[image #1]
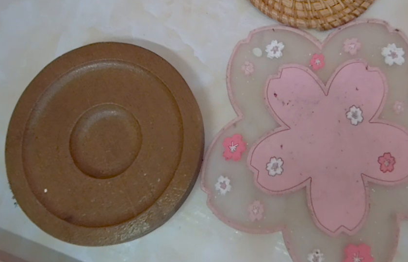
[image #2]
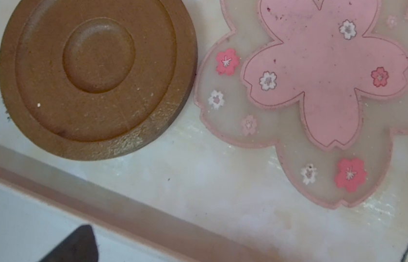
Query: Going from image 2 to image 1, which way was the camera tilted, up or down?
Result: Up.
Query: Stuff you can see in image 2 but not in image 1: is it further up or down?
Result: Down.
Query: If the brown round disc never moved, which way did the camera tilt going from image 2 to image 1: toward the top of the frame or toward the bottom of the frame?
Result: Toward the top of the frame.
